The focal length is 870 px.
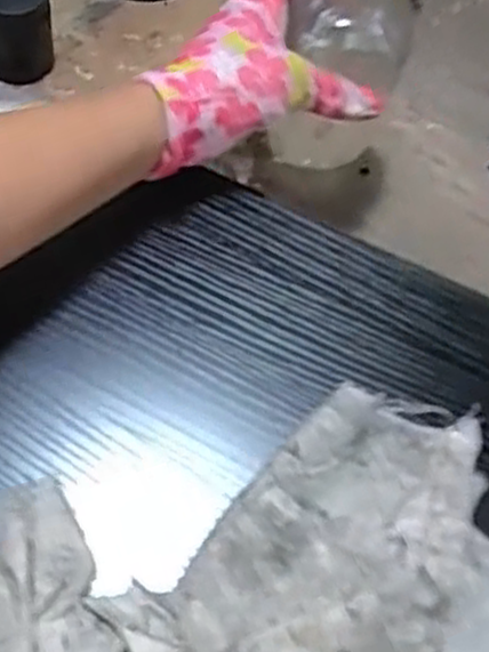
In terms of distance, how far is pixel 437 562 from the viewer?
360mm

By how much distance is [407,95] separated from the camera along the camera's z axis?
59.4 centimetres

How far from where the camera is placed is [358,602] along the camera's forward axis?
1.098ft

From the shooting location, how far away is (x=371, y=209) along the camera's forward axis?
0.557 meters

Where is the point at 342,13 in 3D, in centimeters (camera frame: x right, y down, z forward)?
(5.0, -15.9, 44.0)

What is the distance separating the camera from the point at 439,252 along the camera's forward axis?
542mm

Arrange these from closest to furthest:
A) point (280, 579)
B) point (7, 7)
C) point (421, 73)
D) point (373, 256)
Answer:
point (280, 579), point (373, 256), point (7, 7), point (421, 73)

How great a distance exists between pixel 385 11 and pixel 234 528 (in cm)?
26.3

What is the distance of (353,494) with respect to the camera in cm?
39.6

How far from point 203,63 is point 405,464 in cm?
20.5

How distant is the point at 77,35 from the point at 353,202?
23.1 cm

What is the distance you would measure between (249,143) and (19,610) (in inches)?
13.18

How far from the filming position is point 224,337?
1.402 ft

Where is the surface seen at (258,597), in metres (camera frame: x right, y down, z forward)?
(0.004, 0.104, 0.356)

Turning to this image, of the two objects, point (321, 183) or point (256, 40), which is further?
point (321, 183)

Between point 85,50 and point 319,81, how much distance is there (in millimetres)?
235

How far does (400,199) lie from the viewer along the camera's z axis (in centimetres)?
56.1

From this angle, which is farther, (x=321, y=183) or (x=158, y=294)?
(x=321, y=183)

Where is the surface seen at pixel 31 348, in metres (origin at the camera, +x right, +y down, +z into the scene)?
(-0.102, 0.011, 0.412)

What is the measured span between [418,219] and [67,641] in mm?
331

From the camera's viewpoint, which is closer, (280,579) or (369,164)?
(280,579)

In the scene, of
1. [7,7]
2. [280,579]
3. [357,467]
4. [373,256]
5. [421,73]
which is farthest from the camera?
[421,73]

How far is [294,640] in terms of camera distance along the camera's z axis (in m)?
0.343
